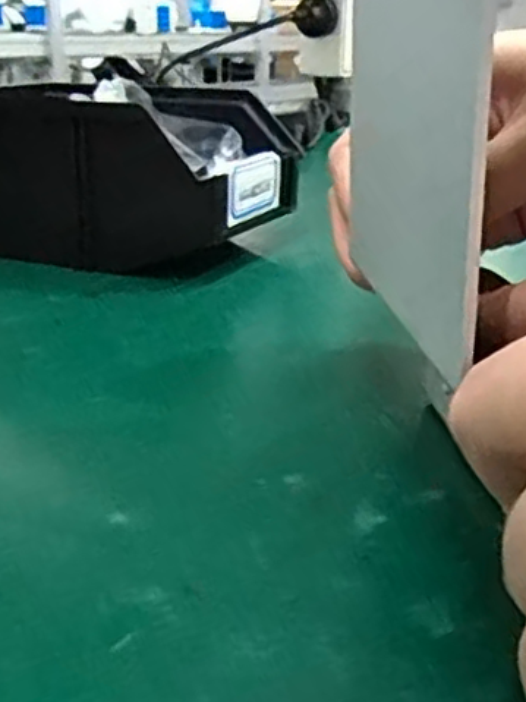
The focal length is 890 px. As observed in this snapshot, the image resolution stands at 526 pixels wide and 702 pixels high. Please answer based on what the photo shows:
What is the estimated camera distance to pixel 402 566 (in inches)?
7.57

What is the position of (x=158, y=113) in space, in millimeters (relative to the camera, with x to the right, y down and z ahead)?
(-54, -123, 456)

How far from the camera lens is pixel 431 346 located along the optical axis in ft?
0.851

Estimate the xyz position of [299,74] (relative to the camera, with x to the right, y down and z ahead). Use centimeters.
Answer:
(3.7, -27.8, 88.1)

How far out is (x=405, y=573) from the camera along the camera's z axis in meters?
0.190

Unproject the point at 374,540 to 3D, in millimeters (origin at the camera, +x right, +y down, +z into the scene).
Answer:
(25, 42, 201)

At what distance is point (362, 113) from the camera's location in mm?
241

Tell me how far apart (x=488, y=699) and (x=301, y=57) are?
786 mm

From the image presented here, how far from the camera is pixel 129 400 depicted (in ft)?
1.229

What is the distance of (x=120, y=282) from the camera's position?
389mm

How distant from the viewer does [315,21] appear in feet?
2.742

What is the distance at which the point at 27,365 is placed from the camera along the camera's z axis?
34.9 centimetres

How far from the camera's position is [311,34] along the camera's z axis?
84.3 centimetres
